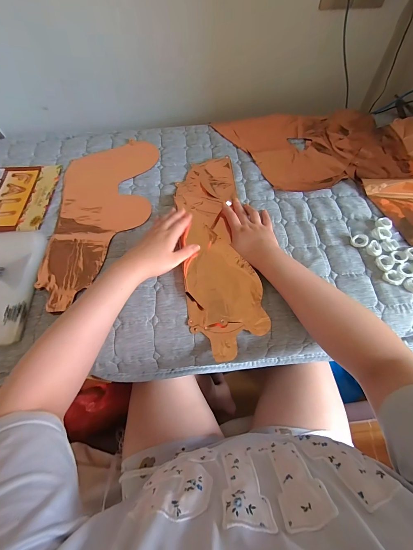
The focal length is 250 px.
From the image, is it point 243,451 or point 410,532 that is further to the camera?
point 243,451

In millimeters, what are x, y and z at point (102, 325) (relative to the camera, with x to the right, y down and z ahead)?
(-151, 73, 386)

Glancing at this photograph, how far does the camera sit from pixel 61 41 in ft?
2.156

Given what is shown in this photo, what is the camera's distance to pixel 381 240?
47.4 centimetres

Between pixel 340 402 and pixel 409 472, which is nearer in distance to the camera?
pixel 409 472

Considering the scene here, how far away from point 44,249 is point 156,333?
0.918 feet

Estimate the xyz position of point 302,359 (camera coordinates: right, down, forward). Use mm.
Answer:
(230, 197, 598)

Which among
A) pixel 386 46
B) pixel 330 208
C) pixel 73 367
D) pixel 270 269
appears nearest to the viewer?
pixel 73 367

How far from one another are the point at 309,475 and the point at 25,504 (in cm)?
25.5

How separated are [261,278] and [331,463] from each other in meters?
0.262

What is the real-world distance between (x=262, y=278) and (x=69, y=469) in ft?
1.153

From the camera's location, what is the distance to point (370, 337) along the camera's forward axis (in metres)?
0.348

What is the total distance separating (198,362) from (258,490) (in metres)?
0.215

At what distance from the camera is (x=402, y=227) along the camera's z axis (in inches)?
21.13

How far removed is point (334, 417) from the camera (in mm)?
562

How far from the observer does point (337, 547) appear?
7.88 inches

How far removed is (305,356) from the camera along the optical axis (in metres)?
0.597

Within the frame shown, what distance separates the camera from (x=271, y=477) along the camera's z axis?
0.276m

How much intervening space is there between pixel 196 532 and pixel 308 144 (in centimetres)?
71.1

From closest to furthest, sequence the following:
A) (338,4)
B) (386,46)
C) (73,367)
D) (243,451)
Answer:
(243,451) → (73,367) → (338,4) → (386,46)

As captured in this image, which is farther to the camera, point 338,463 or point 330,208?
point 330,208

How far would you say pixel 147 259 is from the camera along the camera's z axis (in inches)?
16.71

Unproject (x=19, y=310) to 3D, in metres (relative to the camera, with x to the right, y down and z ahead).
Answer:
(-0.315, 0.058, 0.447)
